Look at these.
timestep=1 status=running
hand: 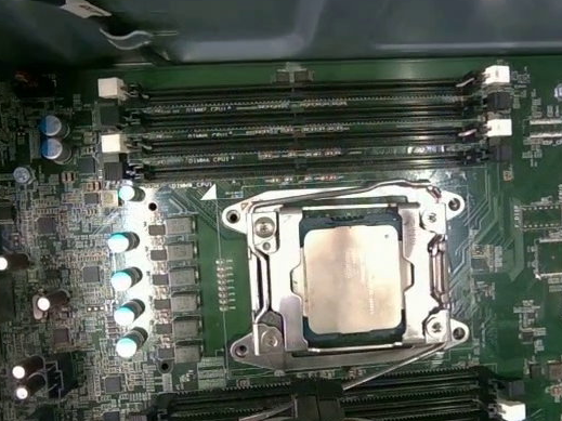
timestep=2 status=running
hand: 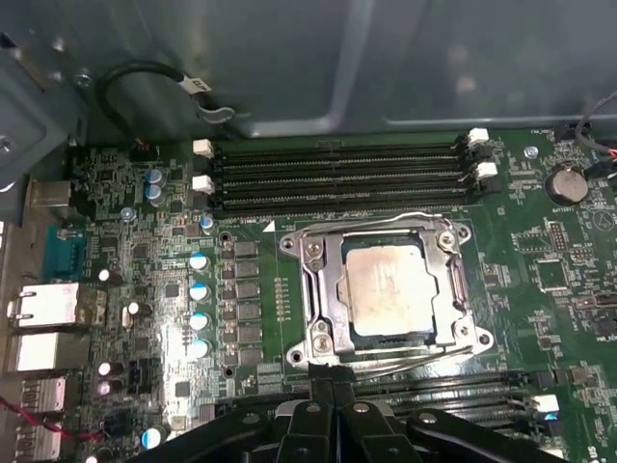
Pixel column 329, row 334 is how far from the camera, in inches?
7.3 inches

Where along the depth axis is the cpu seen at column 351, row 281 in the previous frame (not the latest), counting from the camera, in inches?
6.9 inches

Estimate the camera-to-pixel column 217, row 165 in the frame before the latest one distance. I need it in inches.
7.0 inches

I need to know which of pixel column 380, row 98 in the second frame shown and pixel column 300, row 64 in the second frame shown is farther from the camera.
Pixel column 380, row 98 in the second frame shown

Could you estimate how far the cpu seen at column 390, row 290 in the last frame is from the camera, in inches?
7.5 inches

